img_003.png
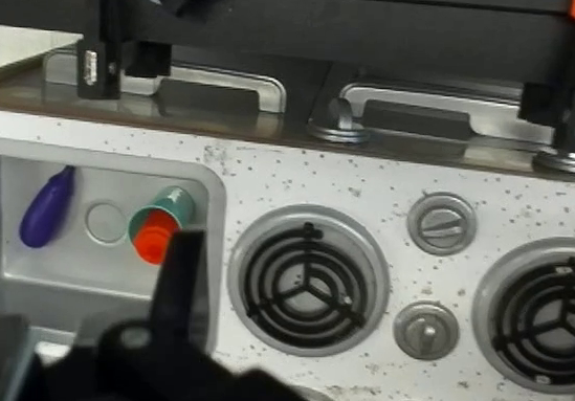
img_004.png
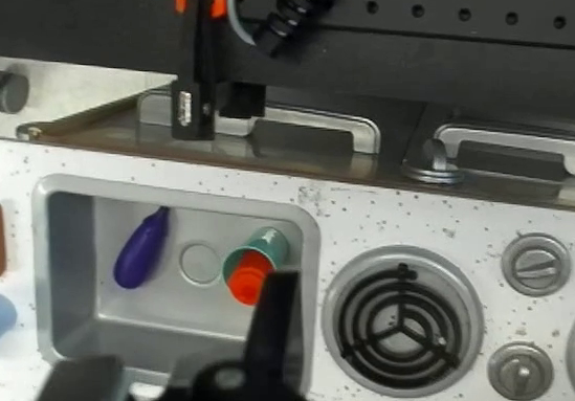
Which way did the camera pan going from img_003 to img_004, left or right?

left

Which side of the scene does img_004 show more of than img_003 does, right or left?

left

